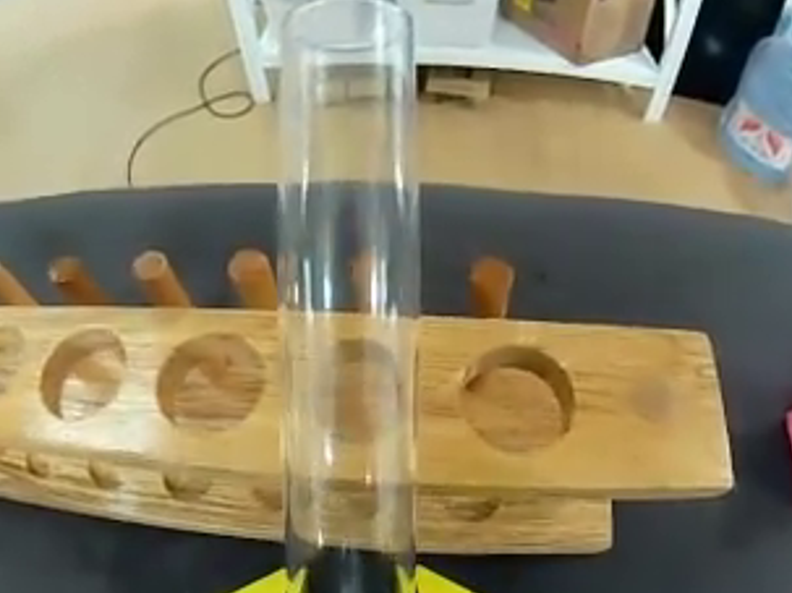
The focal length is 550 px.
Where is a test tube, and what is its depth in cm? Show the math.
Pixel: (346, 45)
Edge pixels: (283, 463), (414, 463)
Span in the image = 414 - 283 = 131 px
True span ≈ 2.2 cm
Distance from the camera = focal length × true span / span in the image = 550 × 2.2 / 131 = 9.2 cm
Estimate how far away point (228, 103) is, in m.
1.473
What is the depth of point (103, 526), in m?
0.177
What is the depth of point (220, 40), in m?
1.654
